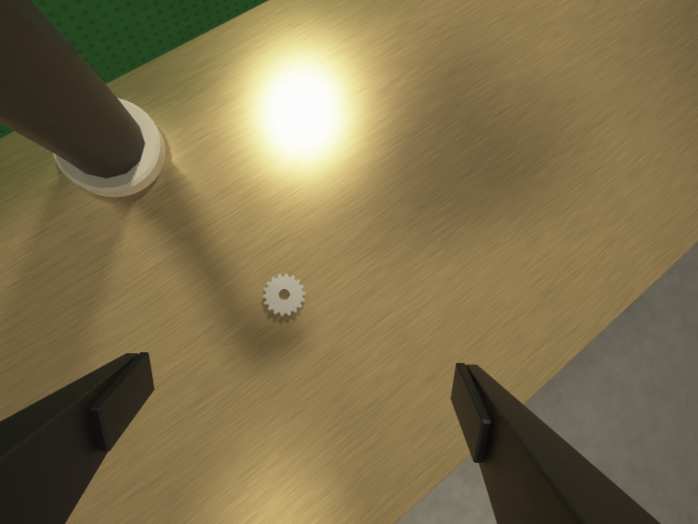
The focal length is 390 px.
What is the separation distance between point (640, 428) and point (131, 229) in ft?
5.212

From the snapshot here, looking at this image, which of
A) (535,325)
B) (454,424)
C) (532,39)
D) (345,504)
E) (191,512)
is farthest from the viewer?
(532,39)

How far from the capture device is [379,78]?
43.1cm

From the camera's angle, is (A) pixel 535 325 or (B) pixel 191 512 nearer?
(B) pixel 191 512

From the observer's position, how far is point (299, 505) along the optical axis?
0.368 m

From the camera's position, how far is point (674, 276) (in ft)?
4.505

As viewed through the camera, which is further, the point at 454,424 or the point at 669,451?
the point at 669,451

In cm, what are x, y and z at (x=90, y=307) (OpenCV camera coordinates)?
(-23.4, 4.1, 35.4)

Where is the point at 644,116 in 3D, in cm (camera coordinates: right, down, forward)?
(37.2, -18.3, 49.2)

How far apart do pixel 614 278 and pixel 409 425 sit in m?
0.296

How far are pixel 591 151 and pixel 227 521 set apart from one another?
0.560 m

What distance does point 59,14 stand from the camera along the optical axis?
1.814ft

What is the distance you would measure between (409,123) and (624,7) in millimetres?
348

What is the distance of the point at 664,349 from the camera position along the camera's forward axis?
1.333m

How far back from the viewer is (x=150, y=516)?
34.4 cm

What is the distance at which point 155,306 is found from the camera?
364 mm

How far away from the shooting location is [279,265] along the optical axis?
389 mm
